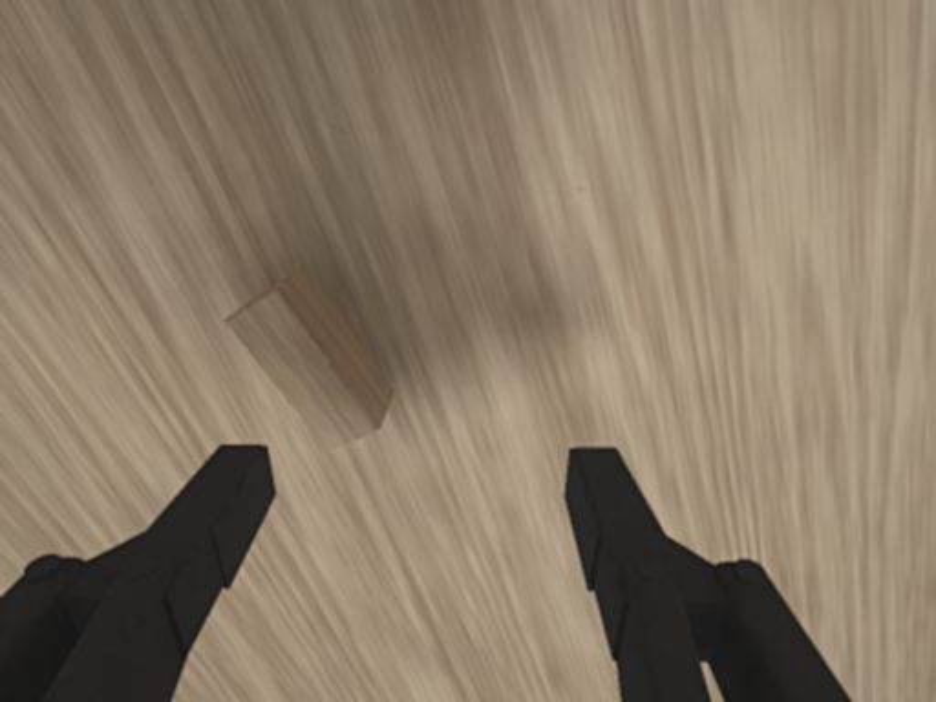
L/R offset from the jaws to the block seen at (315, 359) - Left 4 cm
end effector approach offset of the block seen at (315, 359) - 5 cm
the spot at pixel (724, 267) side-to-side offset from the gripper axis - Right 10 cm
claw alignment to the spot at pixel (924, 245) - Right 16 cm; up 3 cm
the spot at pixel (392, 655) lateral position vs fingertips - Left 3 cm
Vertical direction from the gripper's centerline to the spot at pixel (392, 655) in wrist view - Down
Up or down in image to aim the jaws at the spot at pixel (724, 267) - Up
